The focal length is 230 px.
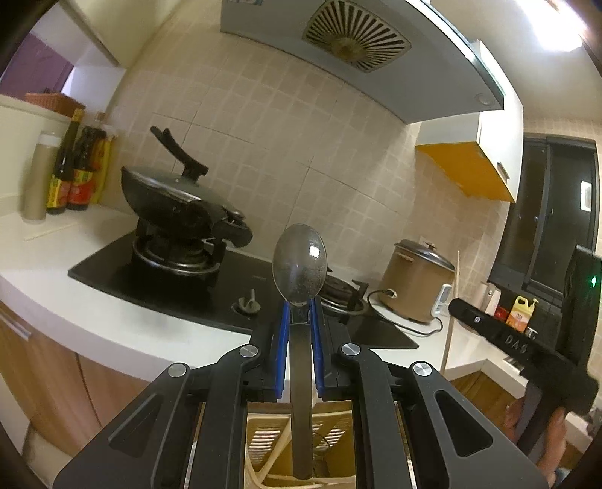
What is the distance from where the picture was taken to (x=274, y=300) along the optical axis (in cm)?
47.1

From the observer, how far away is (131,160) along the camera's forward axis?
59.4 cm

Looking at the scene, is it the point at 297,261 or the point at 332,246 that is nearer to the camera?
the point at 297,261

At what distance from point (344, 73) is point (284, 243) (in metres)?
0.887

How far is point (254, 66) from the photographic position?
629mm

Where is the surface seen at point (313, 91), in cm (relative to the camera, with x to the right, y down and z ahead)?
(4.8, -58.9, 72.1)

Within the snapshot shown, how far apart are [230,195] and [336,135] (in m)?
0.452

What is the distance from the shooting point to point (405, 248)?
0.740m

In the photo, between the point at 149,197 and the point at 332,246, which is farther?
the point at 332,246

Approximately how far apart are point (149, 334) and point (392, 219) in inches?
38.95

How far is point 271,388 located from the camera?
67mm

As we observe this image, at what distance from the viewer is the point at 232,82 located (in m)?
0.629

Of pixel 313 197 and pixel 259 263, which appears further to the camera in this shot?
pixel 313 197

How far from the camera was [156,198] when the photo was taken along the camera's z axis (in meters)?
0.327

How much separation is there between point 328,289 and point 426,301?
36.3 centimetres

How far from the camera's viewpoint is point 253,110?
0.683 metres

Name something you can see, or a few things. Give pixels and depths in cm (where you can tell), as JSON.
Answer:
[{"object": "hood", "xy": [338, 41]}, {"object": "metal spoon", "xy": [300, 263], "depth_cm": 11.8}, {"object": "slotted yellow utensil holder", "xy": [263, 436], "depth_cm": 15.5}]

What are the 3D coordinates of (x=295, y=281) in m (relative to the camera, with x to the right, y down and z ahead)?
(-0.003, 0.016, 0.116)
